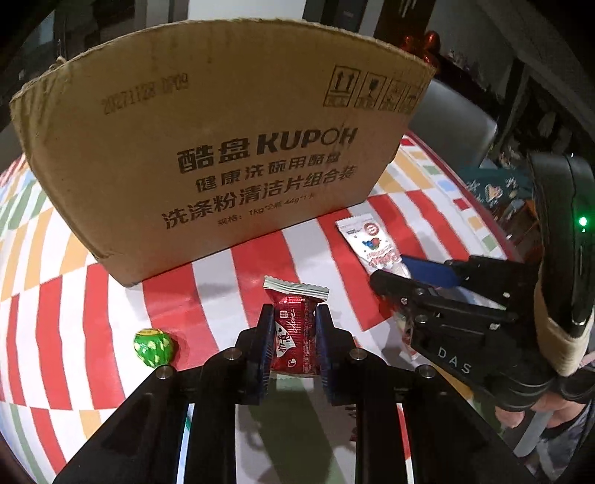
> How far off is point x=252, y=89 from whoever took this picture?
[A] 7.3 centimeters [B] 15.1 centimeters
[A]
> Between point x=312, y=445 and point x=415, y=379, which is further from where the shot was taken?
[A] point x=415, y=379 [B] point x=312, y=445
[B]
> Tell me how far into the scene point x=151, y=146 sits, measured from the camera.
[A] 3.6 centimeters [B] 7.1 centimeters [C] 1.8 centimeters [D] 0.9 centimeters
[B]
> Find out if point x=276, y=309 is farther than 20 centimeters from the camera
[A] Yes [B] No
[B]
